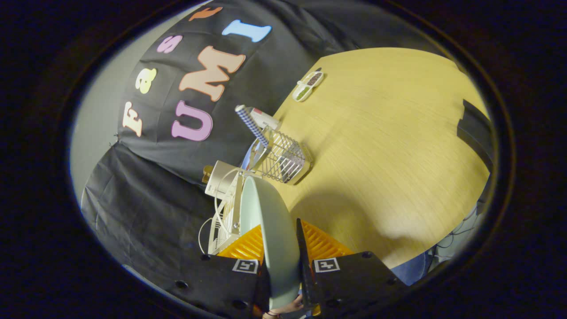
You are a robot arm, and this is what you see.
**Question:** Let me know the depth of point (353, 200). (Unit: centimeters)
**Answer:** ~16.7 cm.

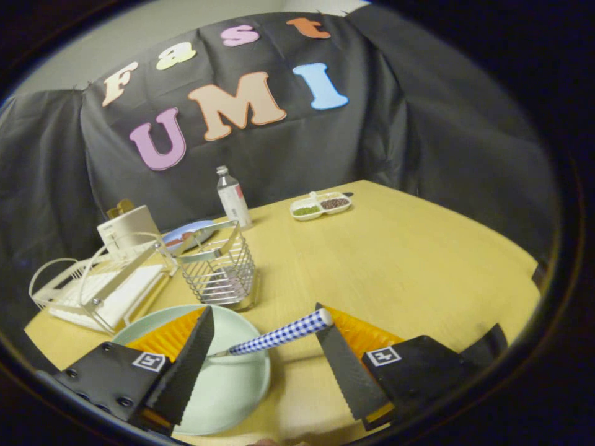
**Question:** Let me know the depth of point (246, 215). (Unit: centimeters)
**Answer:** ~51.1 cm.

